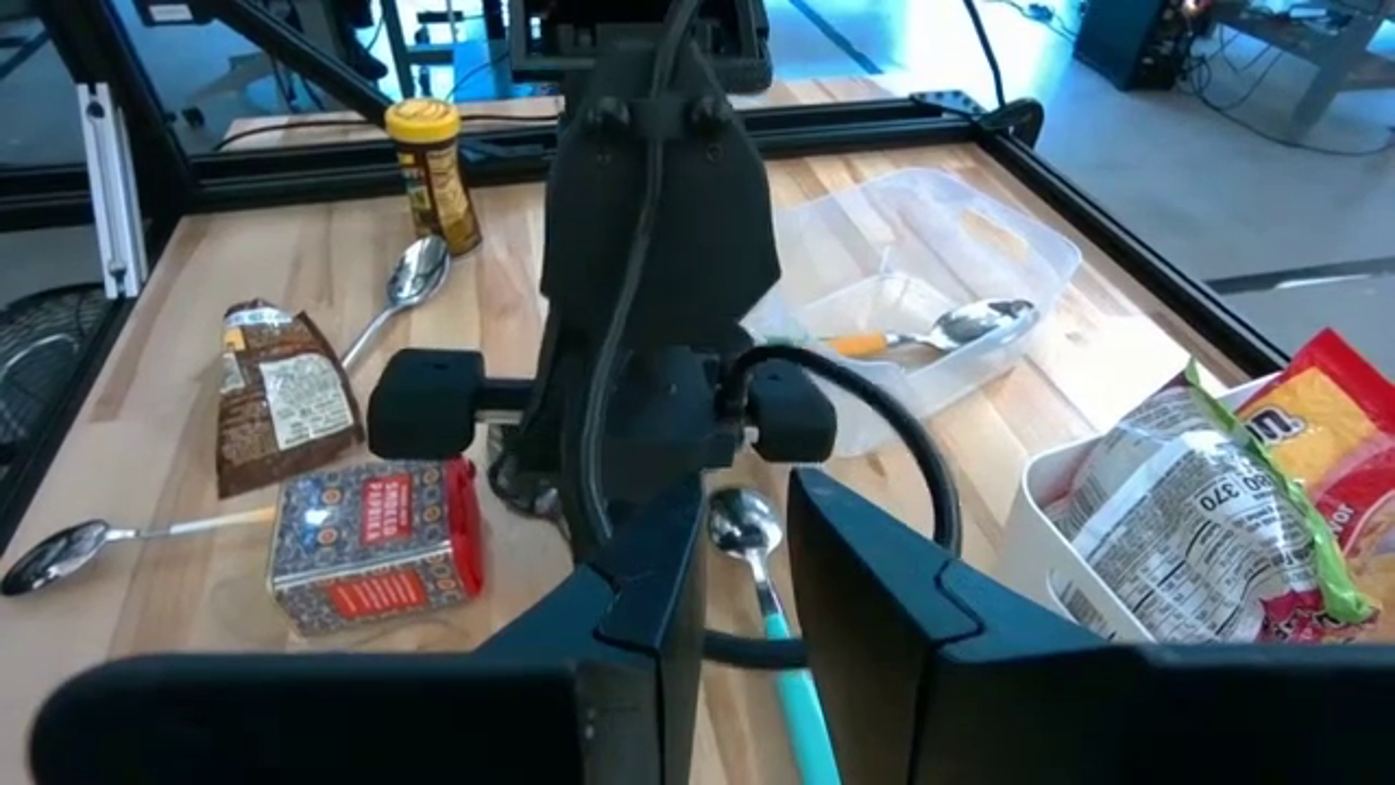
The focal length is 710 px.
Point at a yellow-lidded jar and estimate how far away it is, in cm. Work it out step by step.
Pixel: (423, 121)
Edges: (418, 99), (444, 241)
Size in the image = √((444 − 418)² + (241 − 99)²) = 144 px
Actual size ≈ 9.8 cm
Distance = focal length × actual size / size in the image = 710 × 9.8 / 144 = 48.3 cm
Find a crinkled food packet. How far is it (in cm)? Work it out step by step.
Pixel: (1193, 526)
Edges: (1135, 615), (1289, 483)
Size in the image = √((1289 − 1135)² + (615 − 483)²) = 203 px
Actual size ≈ 6.8 cm
Distance = focal length × actual size / size in the image = 710 × 6.8 / 203 = 23.8 cm
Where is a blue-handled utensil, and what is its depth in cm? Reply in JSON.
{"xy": [744, 520], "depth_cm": 36.1}
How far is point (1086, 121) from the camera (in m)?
2.831
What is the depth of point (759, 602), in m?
0.330
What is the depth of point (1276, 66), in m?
2.975
